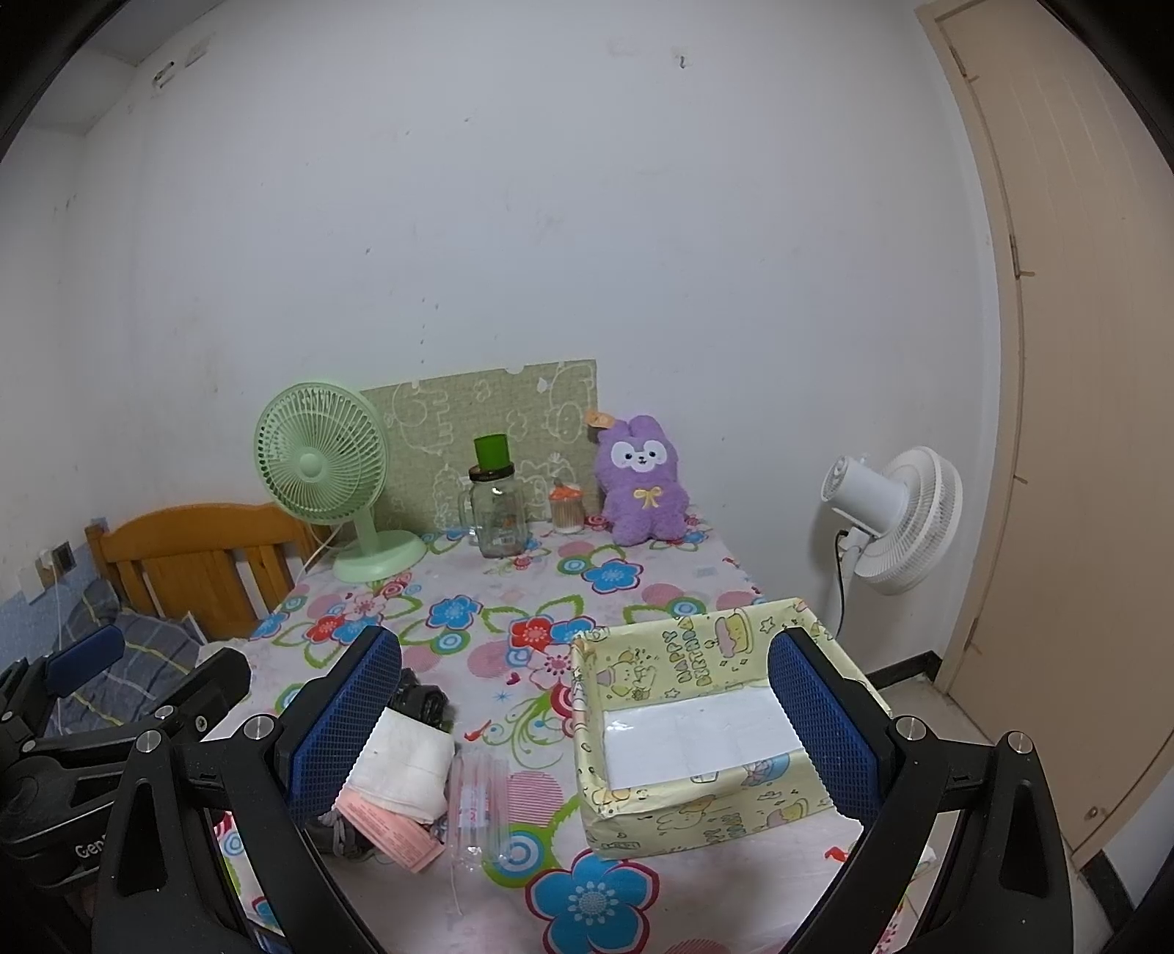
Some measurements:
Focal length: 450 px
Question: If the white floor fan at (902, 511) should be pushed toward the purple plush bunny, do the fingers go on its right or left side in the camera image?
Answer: right

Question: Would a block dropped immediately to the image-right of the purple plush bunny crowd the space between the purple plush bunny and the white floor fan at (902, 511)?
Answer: yes

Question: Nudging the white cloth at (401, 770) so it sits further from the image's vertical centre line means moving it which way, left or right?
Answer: left

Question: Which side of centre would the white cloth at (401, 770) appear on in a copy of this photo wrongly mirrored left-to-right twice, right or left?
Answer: left

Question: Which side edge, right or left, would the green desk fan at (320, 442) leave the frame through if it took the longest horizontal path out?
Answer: right

